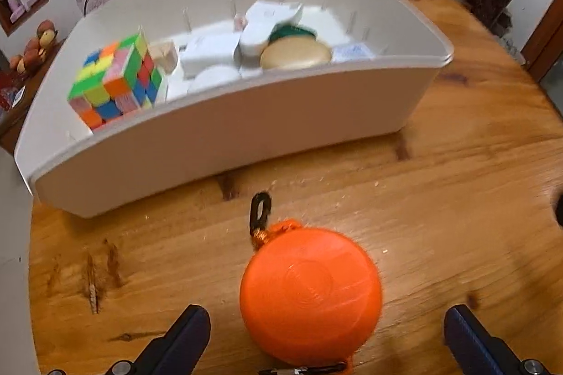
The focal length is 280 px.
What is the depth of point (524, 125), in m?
0.24
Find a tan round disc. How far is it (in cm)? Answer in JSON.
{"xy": [295, 56], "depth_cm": 17.2}
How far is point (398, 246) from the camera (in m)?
0.19
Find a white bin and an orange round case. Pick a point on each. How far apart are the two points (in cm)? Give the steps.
White bin: at (232, 142), depth ≈ 15.8 cm
Orange round case: at (310, 290), depth ≈ 13.0 cm
Offset across the image ≈ 9.5 cm
Depth offset = 15.8 − 13.0 = 2.8 cm
Total distance = √(offset across the image² + depth offset²) = √(9.5² + 2.8²) = 9.9 cm
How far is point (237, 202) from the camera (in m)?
0.19
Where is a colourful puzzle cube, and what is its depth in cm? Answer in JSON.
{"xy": [116, 80], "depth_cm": 12.4}
